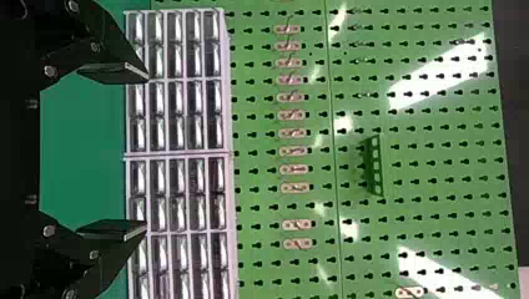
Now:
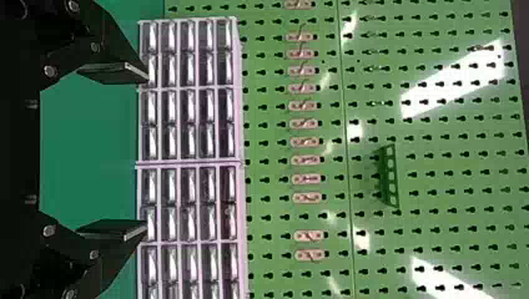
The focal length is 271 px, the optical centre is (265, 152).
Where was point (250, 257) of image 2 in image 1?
[239, 246]
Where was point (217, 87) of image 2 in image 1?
[205, 79]
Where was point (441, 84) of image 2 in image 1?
[424, 76]
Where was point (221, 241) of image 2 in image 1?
[210, 230]
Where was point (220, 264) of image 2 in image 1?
[210, 254]
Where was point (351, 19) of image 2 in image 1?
[338, 11]
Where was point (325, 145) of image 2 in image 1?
[312, 136]
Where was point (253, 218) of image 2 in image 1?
[243, 208]
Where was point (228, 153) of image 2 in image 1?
[217, 145]
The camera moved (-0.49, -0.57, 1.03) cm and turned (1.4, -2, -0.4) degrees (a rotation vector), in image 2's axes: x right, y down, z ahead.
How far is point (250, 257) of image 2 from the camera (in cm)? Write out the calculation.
Same point in image 1: (239, 246)
Lens distortion: small
Corrected for the turn = (239, 246) rotated by (-1.4, 2, 0.4) degrees = (248, 253)
Parallax in y = 253 - 257 = -4 px, too small to triangulate
Depth ≈ 70.9 cm
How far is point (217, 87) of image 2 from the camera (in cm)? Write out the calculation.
Same point in image 1: (205, 79)
Lens distortion: small
Corrected for the turn = (205, 79) rotated by (-1.4, 2, 0.4) degrees = (216, 86)
Parallax in x = 216 - 217 = -1 px, too small to triangulate
Depth ≈ 58.9 cm
